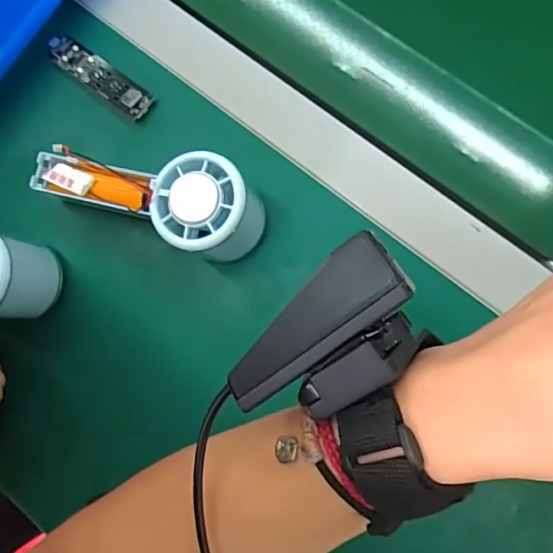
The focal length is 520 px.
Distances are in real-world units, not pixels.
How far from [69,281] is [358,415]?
10.65 inches

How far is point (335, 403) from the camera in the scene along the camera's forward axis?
168 millimetres

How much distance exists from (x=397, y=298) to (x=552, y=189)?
986 millimetres

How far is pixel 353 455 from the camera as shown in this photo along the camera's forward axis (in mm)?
169

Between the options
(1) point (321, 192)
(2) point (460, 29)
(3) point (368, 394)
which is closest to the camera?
(3) point (368, 394)

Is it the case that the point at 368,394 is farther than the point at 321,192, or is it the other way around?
the point at 321,192

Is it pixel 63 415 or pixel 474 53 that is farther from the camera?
pixel 474 53

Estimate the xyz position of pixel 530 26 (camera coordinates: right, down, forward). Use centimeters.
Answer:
(45.2, -44.5, 93.3)

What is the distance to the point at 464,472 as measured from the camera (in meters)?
0.153

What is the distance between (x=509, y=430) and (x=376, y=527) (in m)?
0.066

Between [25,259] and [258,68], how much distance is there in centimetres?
20.0

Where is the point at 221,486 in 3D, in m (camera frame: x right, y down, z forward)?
(-0.022, 0.084, 0.210)

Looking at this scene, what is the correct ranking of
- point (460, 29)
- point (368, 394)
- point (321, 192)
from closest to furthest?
point (368, 394), point (321, 192), point (460, 29)

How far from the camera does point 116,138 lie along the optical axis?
0.378 metres

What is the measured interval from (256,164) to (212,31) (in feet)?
0.341

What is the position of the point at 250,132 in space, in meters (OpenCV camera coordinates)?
(-0.018, -0.100, 0.366)

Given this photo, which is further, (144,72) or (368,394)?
(144,72)

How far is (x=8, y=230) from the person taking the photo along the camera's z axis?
0.367 meters

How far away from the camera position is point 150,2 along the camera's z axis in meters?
0.381

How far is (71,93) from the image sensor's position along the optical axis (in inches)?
14.90

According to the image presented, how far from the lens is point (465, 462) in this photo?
0.500ft

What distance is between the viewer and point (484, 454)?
0.150 m

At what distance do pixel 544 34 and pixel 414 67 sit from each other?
0.227 meters
